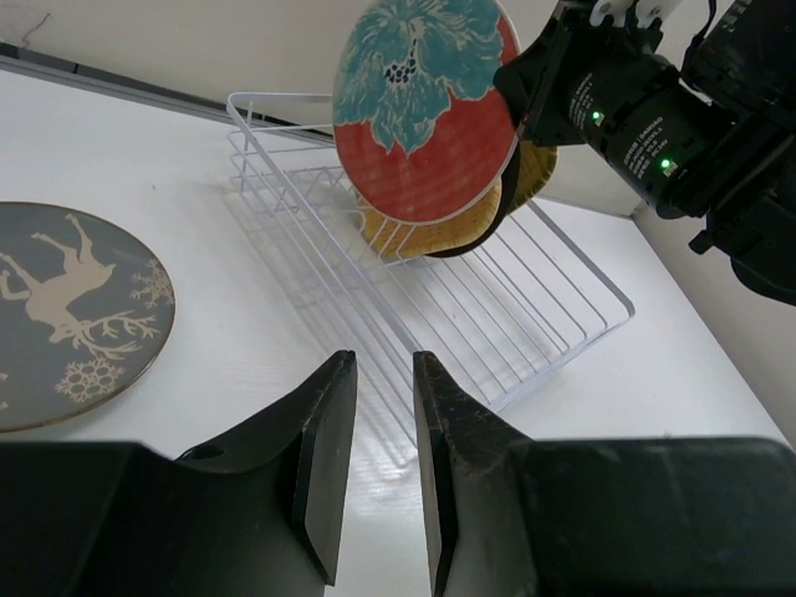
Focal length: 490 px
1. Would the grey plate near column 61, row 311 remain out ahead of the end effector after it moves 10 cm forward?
yes
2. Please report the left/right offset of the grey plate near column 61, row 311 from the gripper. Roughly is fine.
left: 26 cm
